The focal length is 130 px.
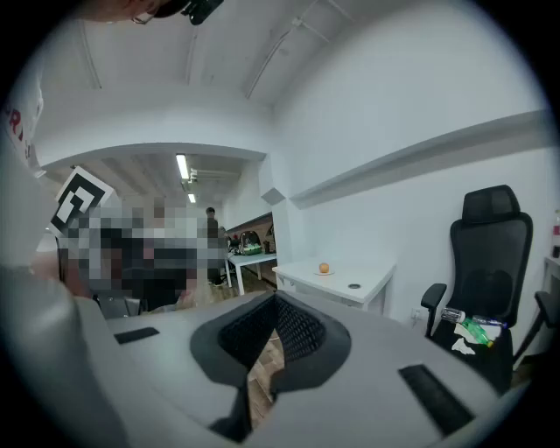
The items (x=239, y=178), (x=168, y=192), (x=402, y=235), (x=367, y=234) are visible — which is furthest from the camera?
(x=168, y=192)

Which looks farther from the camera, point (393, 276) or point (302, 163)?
point (302, 163)

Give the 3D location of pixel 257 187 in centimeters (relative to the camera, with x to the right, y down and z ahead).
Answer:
(-44.5, -73.8, 258.9)

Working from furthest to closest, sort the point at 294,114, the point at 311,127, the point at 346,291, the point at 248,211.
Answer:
the point at 248,211 → the point at 294,114 → the point at 311,127 → the point at 346,291

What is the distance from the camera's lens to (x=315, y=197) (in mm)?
1439

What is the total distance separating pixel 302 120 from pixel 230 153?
98.1 cm

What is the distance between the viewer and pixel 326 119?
3.254ft

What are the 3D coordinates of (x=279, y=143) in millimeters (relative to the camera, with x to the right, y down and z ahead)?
(-3, -1141, 1684)

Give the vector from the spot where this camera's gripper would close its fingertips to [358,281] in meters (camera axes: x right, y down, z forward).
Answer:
(0.440, 0.262, 0.527)

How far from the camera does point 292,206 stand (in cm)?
163.9

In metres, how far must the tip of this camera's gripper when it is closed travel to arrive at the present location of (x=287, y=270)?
1.000

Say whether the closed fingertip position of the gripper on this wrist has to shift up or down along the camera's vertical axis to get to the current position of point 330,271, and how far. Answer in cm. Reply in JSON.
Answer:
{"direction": "down", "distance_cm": 28.2}

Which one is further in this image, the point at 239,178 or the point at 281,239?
the point at 239,178

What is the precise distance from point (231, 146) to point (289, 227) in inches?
48.38

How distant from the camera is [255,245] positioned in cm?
208.1

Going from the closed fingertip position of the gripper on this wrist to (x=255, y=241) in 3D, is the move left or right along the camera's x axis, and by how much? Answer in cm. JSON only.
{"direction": "left", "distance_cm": 37.9}

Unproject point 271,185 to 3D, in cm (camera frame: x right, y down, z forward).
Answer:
(-9.9, -48.3, 158.6)

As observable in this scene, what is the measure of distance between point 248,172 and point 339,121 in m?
2.448

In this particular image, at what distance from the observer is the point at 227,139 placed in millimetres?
1409

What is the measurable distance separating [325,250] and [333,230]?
24.8 cm

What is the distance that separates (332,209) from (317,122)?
0.895m

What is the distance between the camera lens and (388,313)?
745 mm

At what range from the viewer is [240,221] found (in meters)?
3.785

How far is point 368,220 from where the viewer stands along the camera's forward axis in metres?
0.951

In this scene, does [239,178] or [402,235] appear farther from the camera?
[239,178]

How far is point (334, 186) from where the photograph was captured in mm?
1206

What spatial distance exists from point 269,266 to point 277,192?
1.576m
